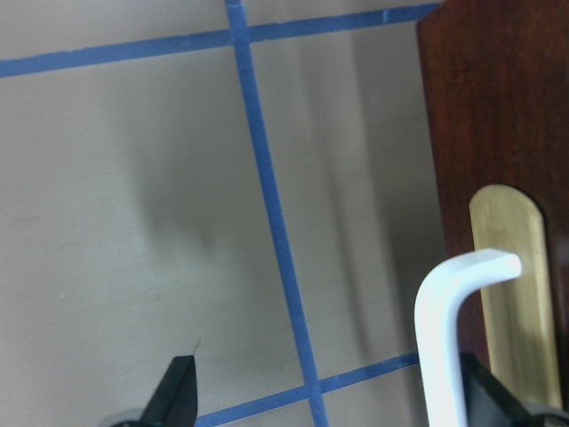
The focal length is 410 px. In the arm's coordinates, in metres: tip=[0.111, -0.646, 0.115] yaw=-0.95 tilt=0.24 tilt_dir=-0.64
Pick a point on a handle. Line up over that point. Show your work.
Handle: at (444, 338)
Spot straight below the gripper: (267, 295)
Gap right in the image ≈ 0.034 m
Gap up in the image ≈ 0.016 m, after correcting for the viewing angle (in raw pixels, the point is below the landing spot)
Image right, in the arm's axes = (cos(yaw), sin(yaw)) = (cos(-0.95), sin(-0.95)) = (0.582, -0.813)
Image up, in the arm's axes = (-sin(yaw), cos(yaw)) = (0.813, 0.582)
Move = gap right · image right + gap up · image up = 0.034 · (0.582, -0.813) + 0.016 · (0.813, 0.582) = (0.033, -0.018) m
New position = tip + move = (0.111, -0.646) + (0.033, -0.018) = (0.144, -0.664) m
Distance to move = √(0.033² + (-0.018)²) = 0.038 m
Already lined up (within 0.02 m)? 0.038 ≥ 0.02, so no
